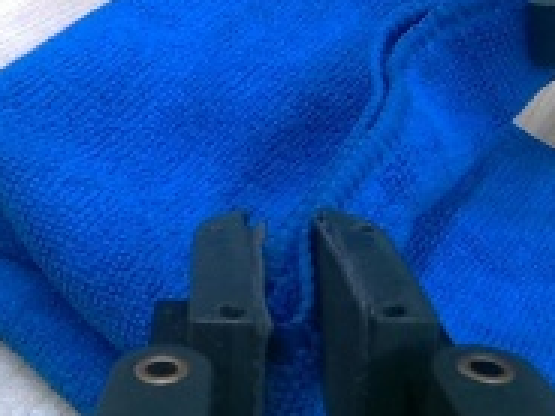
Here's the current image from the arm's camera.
Q: Does the point at (318, 34) appear closer to the camera than the blue cloth located at (179, 125) in this picture? Return a boolean.
A: False
Q: Would you say the point at (52, 94) sits under 10 cm away from the camera? Return a boolean.
A: False
Q: Can you measure the point at (67, 296) to the blue cloth located at (179, 125)?
A: About 5.0 cm.
Q: Find the real distance, not the image one, between the point at (532, 254) and the point at (52, 94).
A: About 12.9 cm.
Q: So how far away from us is the point at (67, 296) in this picture?
A: About 12.5 cm.
